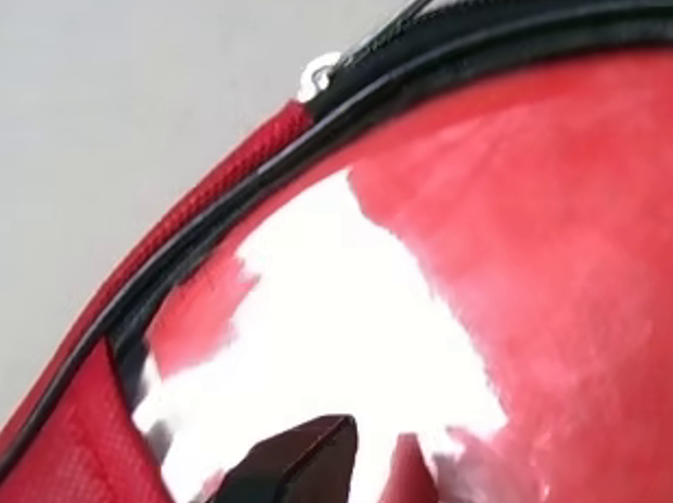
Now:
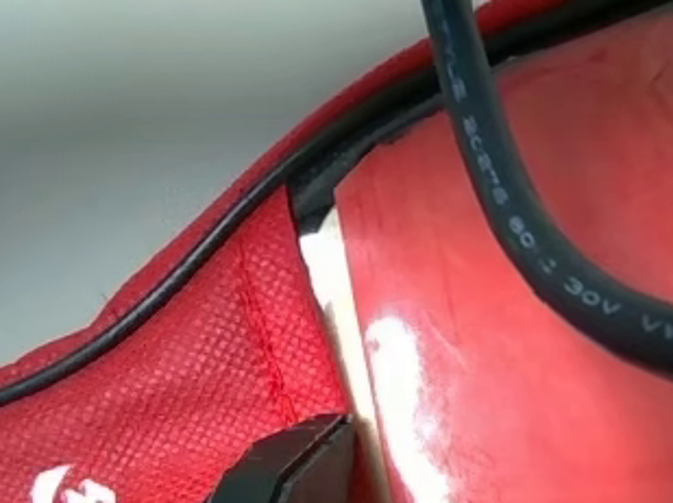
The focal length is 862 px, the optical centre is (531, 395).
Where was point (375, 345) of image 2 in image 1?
[202, 456]
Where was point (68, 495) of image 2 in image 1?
out of view
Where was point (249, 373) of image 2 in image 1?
out of view
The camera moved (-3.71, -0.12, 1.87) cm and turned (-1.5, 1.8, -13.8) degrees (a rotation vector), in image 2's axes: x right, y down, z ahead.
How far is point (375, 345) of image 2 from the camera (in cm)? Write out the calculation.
Same point in image 1: (202, 456)
Lens distortion: small
Without the rotation = (202, 456) rotated by (1.5, -1.8, 13.8) degrees = (169, 350)
Disparity in x = 169 - 375 = -206 px
Pixels from centre = 169 - 531 = -362 px
Depth = (focal length × move right - pixels from centre × move ahead) / disparity = (862 × (-3.71) - (-362) × 1.87) / (-206) = (-3198.02 - (-676.94)) / (-206) = -2521.08 / (-206) = 12.2 cm
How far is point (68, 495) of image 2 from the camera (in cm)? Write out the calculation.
Same point in image 1: out of view, so can't triangulate
Estimated depth ≈ 11.3 cm
